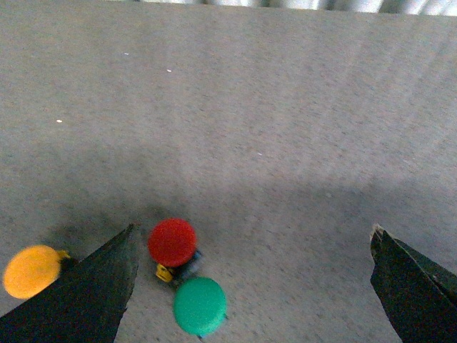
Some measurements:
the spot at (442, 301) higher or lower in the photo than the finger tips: lower
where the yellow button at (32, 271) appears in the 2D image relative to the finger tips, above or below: below
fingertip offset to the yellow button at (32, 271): left 6 inches, down 3 inches, forward 2 inches
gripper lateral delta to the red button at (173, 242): left 2 inches
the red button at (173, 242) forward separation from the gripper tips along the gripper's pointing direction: 3 inches
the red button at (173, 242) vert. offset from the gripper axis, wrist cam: down 3 inches
